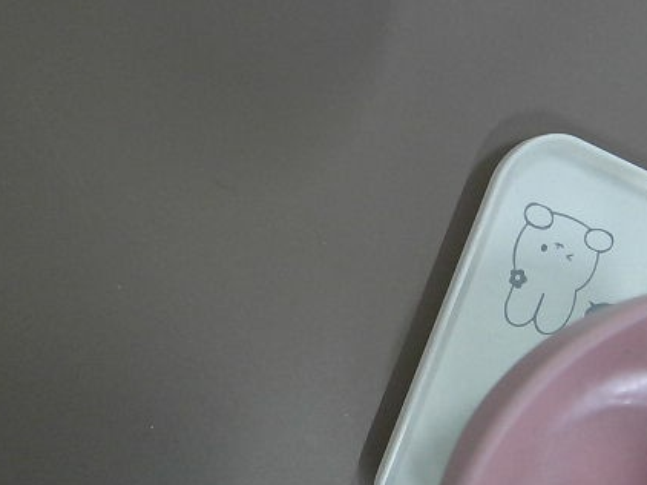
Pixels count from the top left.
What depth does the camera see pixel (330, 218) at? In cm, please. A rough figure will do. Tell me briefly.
In camera coordinates, pixel (330, 218) has a depth of 32 cm.
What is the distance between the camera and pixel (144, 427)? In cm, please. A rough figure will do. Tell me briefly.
Pixel (144, 427) lies at roughly 32 cm from the camera.
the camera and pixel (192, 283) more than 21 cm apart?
Yes
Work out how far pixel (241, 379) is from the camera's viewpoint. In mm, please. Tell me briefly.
Measured from the camera, pixel (241, 379) is 328 mm away.
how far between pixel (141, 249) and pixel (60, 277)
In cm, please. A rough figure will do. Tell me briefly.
distance from pixel (141, 249) to pixel (60, 277) is roughly 3 cm
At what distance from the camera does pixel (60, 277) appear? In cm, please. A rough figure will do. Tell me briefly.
In camera coordinates, pixel (60, 277) has a depth of 30 cm.
